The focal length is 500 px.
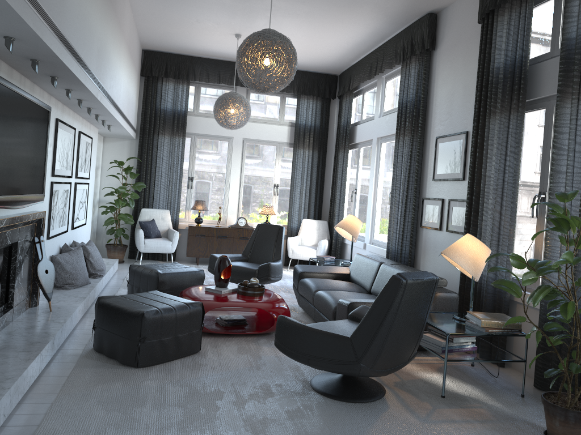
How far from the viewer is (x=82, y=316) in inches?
174

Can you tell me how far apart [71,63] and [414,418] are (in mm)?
2981

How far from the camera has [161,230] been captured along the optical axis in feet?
25.6

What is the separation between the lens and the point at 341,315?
390cm

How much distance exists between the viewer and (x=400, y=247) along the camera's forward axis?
564cm

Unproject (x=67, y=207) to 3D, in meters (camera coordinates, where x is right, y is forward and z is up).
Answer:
(-2.28, 5.14, -0.10)

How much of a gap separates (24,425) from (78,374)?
680 millimetres

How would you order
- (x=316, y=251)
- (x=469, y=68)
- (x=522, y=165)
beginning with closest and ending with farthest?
(x=522, y=165), (x=469, y=68), (x=316, y=251)

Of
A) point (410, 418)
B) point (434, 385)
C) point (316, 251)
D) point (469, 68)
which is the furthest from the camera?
point (316, 251)

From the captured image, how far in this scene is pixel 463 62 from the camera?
4.90 metres

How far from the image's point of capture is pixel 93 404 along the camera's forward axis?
8.81ft

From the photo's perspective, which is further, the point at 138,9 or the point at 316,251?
the point at 316,251

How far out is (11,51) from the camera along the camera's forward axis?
8.35ft

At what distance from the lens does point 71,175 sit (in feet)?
17.1

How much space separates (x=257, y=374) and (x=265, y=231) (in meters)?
3.03

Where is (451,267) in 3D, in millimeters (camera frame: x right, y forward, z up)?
(1552, 4834, -671)

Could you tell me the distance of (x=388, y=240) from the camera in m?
6.04

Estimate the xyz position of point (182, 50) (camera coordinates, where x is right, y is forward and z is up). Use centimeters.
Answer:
(-166, 775, 228)

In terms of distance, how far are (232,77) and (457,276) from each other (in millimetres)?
4994

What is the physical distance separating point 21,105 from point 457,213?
12.2 ft

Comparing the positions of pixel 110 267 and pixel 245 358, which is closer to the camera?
pixel 245 358

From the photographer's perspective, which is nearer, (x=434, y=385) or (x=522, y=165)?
(x=434, y=385)

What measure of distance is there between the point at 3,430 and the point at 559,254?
3.39 metres
